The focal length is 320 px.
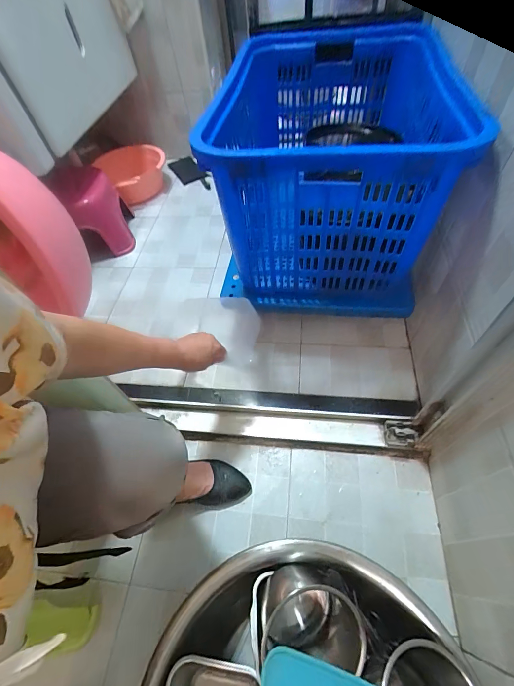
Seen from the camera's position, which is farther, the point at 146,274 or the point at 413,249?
the point at 146,274

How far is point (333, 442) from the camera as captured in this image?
707 millimetres

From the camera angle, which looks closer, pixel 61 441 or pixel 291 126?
pixel 61 441

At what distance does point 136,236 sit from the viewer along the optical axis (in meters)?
1.25

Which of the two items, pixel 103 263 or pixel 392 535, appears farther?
pixel 103 263

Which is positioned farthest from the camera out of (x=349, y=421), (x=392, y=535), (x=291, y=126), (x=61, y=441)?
(x=291, y=126)

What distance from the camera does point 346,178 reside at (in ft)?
1.66

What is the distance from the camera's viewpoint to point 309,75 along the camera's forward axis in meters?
0.87

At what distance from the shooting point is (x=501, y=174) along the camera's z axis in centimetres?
46.8

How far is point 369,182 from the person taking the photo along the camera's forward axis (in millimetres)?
510

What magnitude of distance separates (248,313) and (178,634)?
0.62 meters

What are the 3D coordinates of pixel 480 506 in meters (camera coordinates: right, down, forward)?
(0.343, 0.251, 0.485)

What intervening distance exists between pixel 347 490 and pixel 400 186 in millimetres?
593

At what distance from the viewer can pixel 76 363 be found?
417mm

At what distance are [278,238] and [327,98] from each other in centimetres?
60.3

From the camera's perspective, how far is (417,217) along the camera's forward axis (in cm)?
55.5

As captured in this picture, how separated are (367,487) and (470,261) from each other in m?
0.49

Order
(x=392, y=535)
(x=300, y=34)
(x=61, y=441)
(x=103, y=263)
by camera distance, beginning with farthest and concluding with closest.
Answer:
1. (x=103, y=263)
2. (x=300, y=34)
3. (x=392, y=535)
4. (x=61, y=441)

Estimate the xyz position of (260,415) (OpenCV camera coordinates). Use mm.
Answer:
(9, 172, 752)

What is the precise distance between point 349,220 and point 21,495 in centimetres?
59.6

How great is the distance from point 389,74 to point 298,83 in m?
0.26

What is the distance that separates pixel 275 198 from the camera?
55.5cm

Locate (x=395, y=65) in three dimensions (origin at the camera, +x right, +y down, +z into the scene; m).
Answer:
(0.376, -0.750, 0.854)
